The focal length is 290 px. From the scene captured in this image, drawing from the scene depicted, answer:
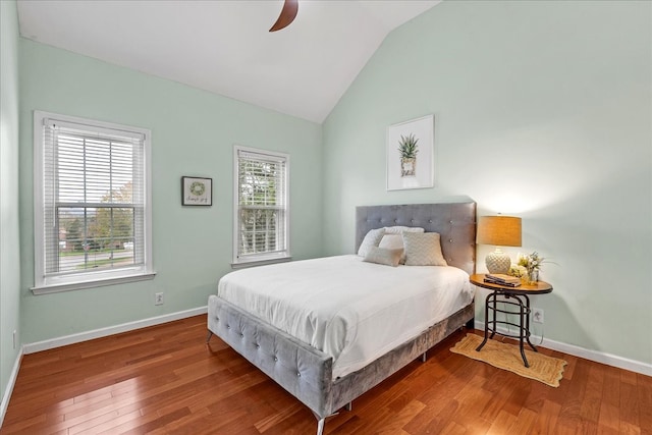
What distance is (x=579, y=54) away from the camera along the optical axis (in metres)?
2.47

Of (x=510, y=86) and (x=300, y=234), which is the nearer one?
(x=510, y=86)

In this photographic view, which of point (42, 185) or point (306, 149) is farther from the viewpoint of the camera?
point (306, 149)

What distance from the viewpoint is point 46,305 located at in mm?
2602

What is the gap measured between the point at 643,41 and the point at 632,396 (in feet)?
8.47

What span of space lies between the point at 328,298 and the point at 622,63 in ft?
9.61

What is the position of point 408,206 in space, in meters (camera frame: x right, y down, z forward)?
(1.02, -0.14, 3.60)

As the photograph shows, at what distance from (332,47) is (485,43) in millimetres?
1769

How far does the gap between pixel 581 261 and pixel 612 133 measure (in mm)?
1064

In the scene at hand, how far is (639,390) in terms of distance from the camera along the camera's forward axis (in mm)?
2016

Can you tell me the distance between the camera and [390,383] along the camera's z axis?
2102 mm

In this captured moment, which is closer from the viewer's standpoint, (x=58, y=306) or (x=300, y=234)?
(x=58, y=306)

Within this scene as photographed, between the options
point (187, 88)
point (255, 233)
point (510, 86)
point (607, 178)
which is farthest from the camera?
point (255, 233)

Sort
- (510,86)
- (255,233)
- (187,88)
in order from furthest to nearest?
(255,233)
(187,88)
(510,86)

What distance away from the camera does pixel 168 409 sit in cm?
182

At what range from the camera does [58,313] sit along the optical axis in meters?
2.66

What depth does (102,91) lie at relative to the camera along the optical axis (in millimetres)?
2854

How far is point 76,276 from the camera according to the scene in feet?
9.13

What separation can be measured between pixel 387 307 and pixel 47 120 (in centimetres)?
329

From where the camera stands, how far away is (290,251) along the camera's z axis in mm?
4430

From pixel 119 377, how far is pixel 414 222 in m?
3.16

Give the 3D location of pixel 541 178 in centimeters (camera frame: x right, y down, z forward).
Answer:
(198, -36, 268)

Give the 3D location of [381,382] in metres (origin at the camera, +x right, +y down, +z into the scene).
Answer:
(0.40, 1.19, 2.10)
